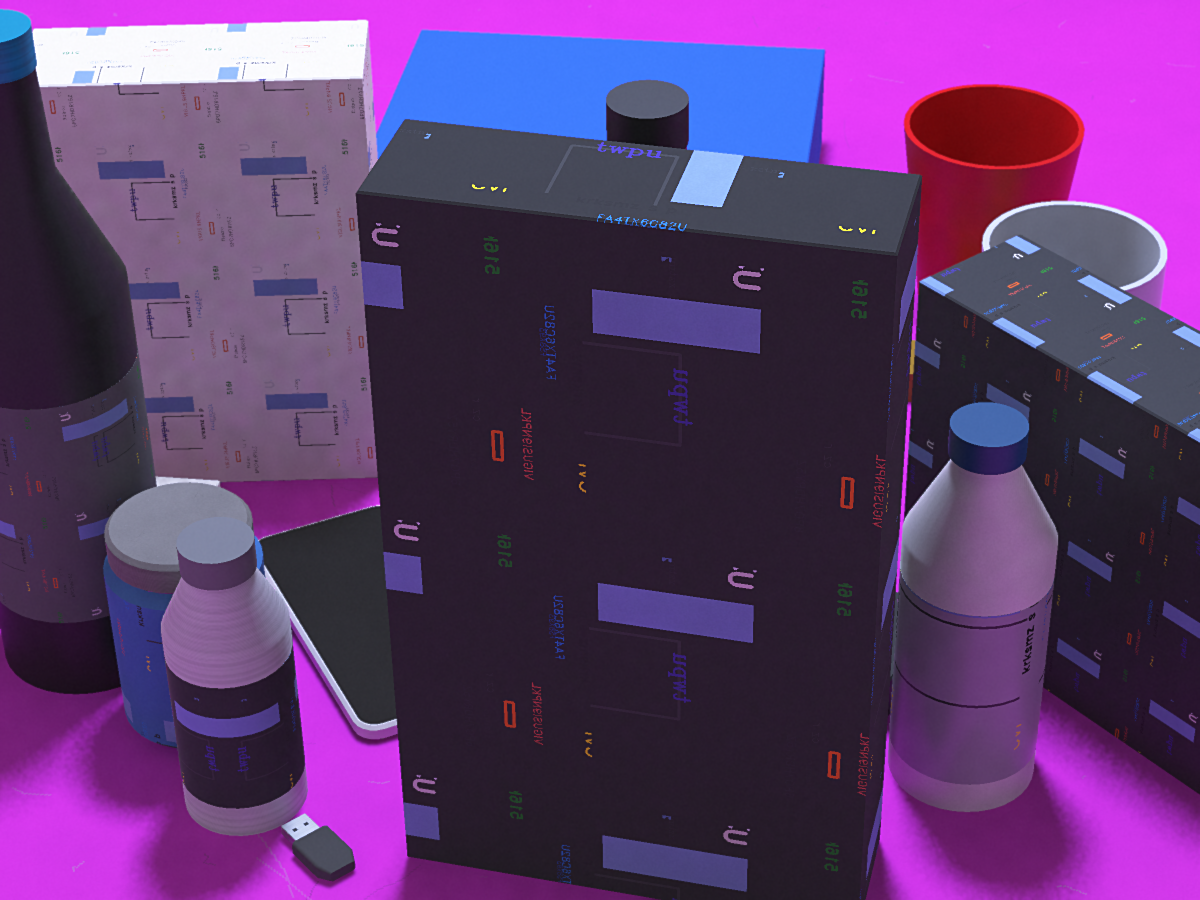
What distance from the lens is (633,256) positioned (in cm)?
86.9

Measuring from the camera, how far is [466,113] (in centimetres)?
144.7

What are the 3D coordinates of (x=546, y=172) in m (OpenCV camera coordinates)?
(-0.018, -0.094, 0.891)

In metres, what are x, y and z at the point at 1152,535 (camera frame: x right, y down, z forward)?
(0.219, 0.034, 1.045)

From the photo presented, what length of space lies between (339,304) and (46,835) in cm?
28.6

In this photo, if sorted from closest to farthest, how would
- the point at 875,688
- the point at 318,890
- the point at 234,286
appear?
the point at 875,688, the point at 318,890, the point at 234,286

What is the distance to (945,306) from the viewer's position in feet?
3.588

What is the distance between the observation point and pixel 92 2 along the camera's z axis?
67.38 inches

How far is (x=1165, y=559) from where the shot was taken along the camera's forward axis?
1.044m

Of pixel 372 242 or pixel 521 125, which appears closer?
pixel 372 242

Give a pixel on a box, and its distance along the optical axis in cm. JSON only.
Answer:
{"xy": [639, 505], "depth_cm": 92.8}

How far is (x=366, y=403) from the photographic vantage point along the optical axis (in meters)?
1.248

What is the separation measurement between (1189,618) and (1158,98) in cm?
61.2

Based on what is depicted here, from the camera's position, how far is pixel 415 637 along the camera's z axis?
3.249 feet

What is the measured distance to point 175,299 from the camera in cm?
121.2

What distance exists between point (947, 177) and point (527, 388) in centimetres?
45.6

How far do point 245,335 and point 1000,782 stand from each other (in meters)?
0.408

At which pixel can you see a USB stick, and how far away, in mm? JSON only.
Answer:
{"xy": [319, 848], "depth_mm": 1054}
